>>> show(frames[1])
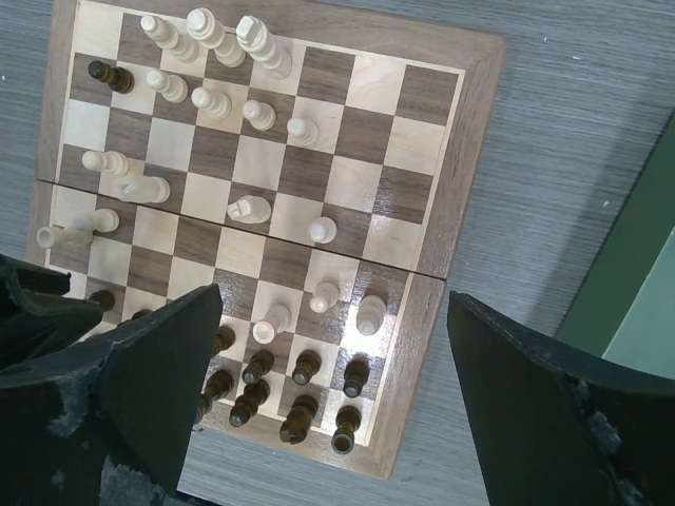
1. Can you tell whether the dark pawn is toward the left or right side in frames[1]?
Left
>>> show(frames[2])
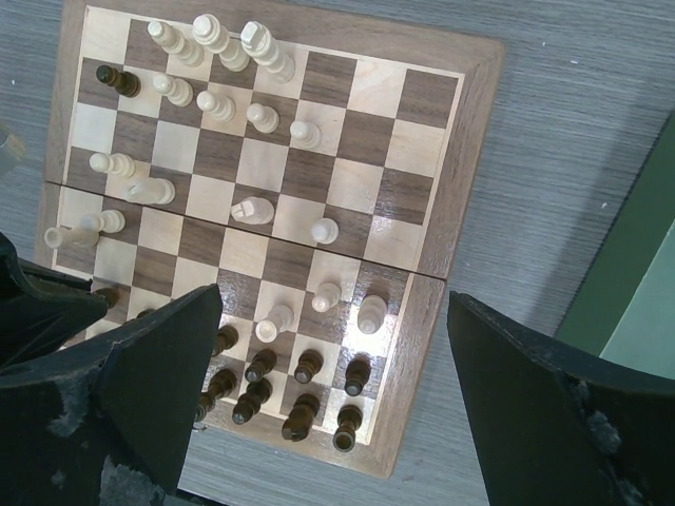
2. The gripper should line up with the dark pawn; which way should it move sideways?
Left
